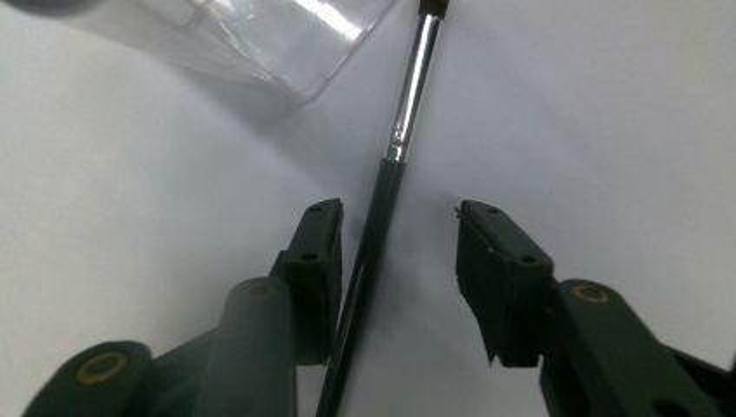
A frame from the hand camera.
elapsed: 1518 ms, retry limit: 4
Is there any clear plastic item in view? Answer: Yes, a clear plastic item is partly visible at the top left.
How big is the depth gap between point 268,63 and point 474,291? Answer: 2.5cm.
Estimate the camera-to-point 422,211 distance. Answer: 11.7cm.
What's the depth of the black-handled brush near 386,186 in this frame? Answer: 11.2cm.
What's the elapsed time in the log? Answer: 1518 ms
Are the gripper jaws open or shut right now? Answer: Open
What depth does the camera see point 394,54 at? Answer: 11.0cm.
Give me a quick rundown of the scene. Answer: A slim brush with a dark handle and a shiny silver ferrule lies on a plain pale surface, running between two black gripper fingers. Part of a transparent plastic container shows at the top left.
